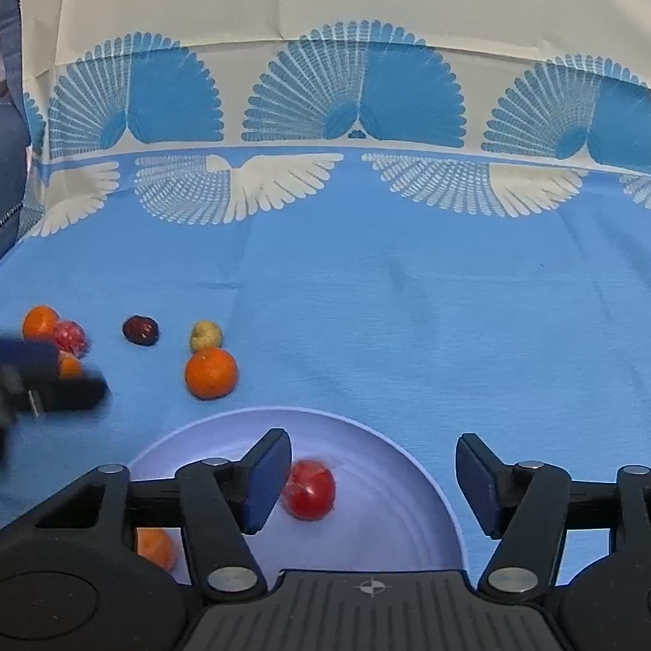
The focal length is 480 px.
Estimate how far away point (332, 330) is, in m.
0.36
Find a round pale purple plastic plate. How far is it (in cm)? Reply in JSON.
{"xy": [390, 519], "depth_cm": 23.7}
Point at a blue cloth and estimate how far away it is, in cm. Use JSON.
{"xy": [595, 335], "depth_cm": 34.2}
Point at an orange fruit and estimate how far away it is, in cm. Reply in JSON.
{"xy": [210, 375], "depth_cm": 30.2}
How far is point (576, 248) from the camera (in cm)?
42.8
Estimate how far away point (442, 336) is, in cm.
34.8
